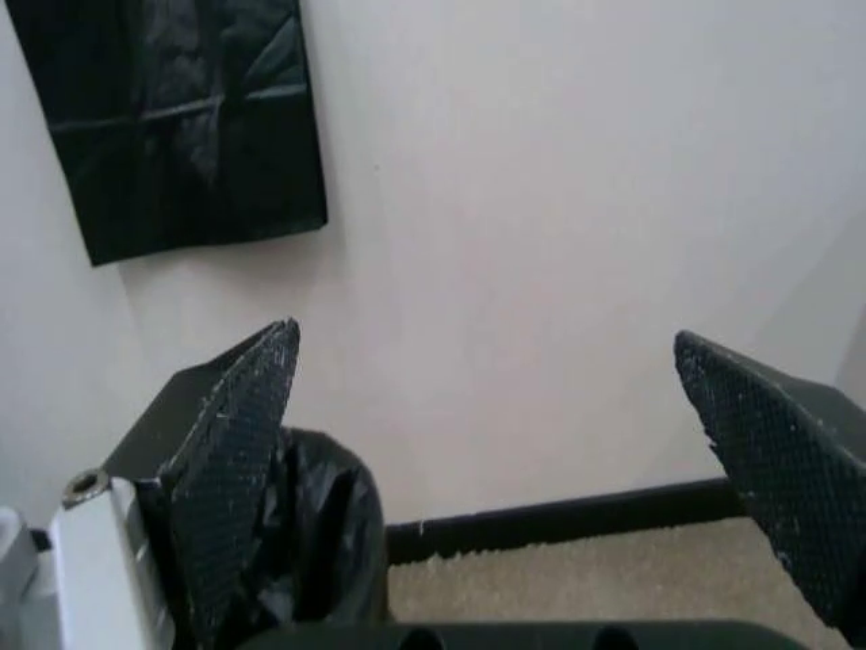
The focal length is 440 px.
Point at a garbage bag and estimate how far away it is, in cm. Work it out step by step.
Location: (179, 100)
Edge pixels: (50, 132), (310, 92)
Span in the image = √((310 − 50)² + (132 − 92)²) = 263 px
Actual span ≈ 29.3 cm
Depth = focal length × actual span ÷ span in the image = 440 × 29.3 ÷ 263 = 49.0 cm
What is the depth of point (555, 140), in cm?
51.6
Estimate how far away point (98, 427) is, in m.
0.627
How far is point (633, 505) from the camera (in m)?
0.644
